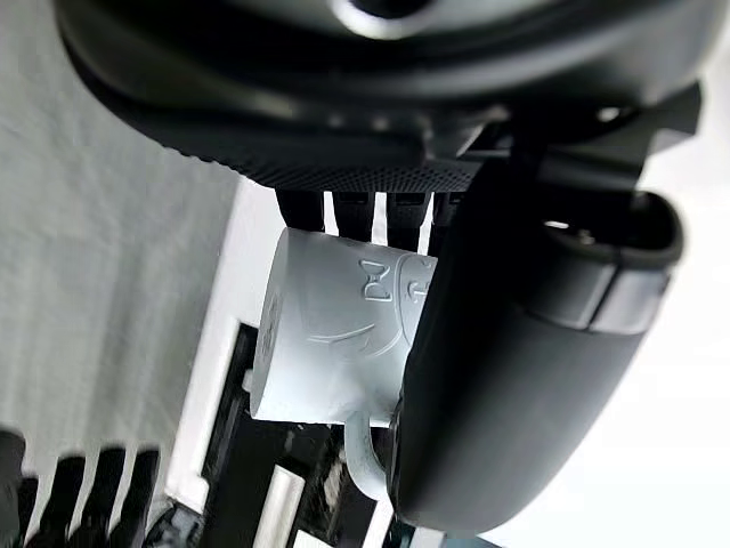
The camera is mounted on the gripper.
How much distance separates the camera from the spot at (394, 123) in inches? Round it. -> 2
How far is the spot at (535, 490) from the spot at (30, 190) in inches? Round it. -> 35
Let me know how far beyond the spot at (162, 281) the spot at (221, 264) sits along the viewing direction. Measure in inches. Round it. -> 7
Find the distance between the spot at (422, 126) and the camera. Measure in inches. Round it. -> 2
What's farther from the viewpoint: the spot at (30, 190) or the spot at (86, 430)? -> spot at (86, 430)
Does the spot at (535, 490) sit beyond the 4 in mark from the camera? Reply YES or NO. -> NO.
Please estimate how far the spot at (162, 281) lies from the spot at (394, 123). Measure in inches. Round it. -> 42
